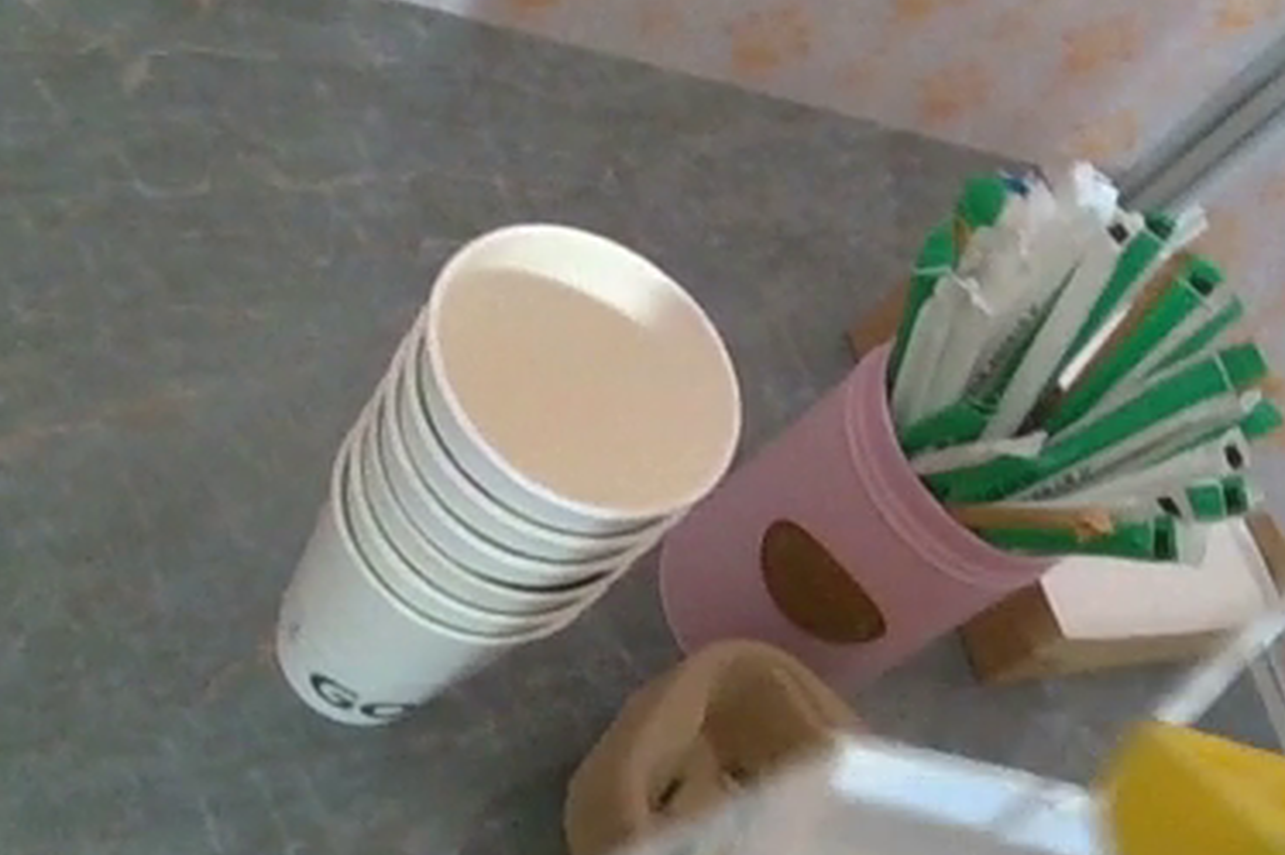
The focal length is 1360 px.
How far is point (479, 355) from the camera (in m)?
0.34
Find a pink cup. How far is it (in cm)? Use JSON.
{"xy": [822, 554], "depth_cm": 49.6}
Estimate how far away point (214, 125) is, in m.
0.57
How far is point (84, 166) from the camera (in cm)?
53.0
